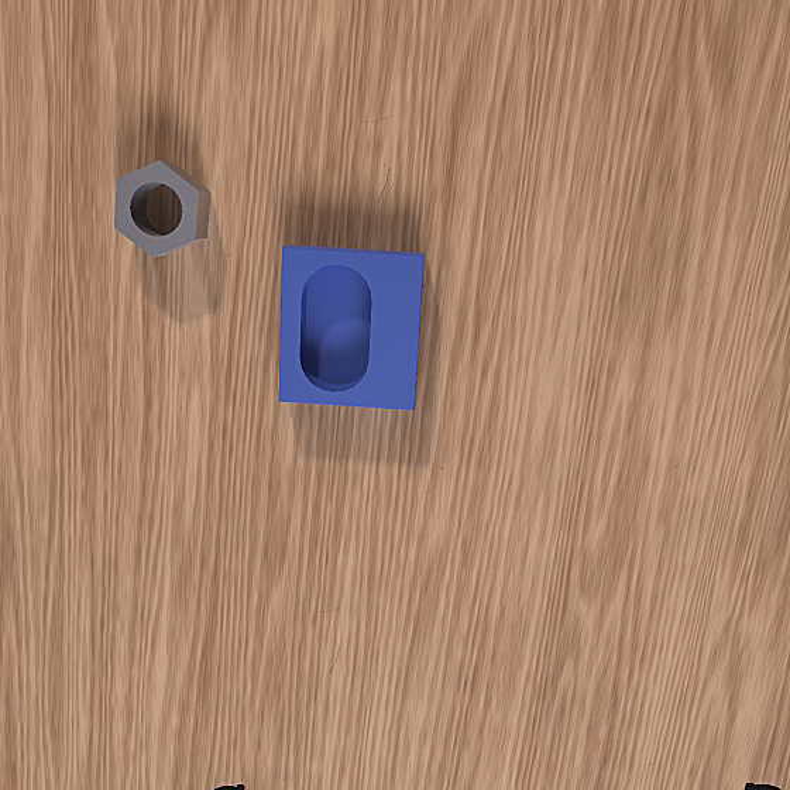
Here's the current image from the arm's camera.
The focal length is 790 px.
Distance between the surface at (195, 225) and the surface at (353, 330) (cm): 7.5
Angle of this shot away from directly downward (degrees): 14
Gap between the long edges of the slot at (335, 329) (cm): 2.8
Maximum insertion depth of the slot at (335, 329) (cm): 1.4
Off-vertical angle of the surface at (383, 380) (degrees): 90
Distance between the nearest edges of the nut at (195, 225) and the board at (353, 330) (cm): 3.4
